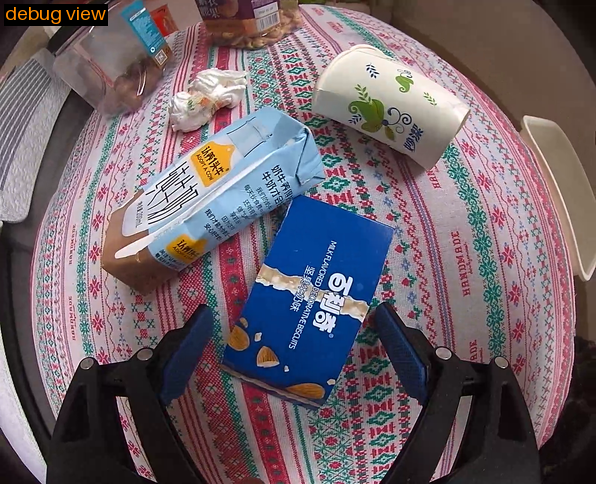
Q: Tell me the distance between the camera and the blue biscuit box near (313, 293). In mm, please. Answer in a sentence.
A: It's roughly 103mm from the lens.
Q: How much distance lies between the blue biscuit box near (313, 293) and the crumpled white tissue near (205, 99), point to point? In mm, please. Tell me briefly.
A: roughly 148mm
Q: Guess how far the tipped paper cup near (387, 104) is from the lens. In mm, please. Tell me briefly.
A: About 97mm from the camera.
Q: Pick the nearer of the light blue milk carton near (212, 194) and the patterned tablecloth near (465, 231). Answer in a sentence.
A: That's the light blue milk carton.
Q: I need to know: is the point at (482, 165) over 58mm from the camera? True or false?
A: True.
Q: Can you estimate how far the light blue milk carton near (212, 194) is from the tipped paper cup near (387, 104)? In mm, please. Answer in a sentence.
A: My estimate is 100mm.
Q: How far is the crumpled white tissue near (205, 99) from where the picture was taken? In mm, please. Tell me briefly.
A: About 130mm.
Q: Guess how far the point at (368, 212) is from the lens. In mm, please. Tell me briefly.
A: Roughly 128mm from the viewpoint.
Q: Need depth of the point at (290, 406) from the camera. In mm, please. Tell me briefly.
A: Around 107mm.
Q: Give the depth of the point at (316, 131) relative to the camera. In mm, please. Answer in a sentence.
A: The point at (316, 131) sits about 146mm away.
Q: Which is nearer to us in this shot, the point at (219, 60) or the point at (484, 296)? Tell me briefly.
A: Closer: the point at (484, 296)
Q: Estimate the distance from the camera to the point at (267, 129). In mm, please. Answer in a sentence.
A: Its depth is about 102mm.
